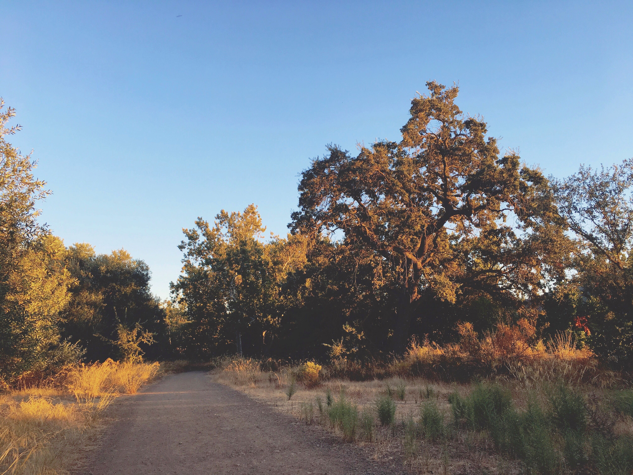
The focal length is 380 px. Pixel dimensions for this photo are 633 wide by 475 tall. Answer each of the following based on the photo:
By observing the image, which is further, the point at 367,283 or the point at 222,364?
the point at 222,364

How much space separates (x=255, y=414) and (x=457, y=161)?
14867 mm

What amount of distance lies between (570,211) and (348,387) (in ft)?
31.6

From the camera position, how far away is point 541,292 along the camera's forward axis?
60.2ft

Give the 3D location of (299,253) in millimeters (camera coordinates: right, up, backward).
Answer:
(-874, -826, -19375)

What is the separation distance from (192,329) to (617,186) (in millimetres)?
43028

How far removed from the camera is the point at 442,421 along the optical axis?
6500mm

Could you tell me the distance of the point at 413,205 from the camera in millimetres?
18266

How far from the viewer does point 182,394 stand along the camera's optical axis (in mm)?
14984

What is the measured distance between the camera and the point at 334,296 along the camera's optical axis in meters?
24.6

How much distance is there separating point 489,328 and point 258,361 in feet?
45.5

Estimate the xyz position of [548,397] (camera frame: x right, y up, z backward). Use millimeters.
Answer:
(3744, -2579, -6145)

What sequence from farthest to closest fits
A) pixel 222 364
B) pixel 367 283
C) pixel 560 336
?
pixel 222 364 → pixel 367 283 → pixel 560 336

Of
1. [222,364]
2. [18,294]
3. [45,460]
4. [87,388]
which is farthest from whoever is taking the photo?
[222,364]

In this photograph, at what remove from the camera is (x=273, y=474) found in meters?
4.79

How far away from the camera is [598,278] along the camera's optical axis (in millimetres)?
11336

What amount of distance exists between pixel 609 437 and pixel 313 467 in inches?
152

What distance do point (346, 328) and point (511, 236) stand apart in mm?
9548

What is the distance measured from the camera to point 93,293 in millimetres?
31578

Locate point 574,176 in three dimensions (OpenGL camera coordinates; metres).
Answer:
(8.75, 2.06, -12.92)

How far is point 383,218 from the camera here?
735 inches

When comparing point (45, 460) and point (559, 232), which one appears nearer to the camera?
point (45, 460)

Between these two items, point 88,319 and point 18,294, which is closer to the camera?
point 18,294
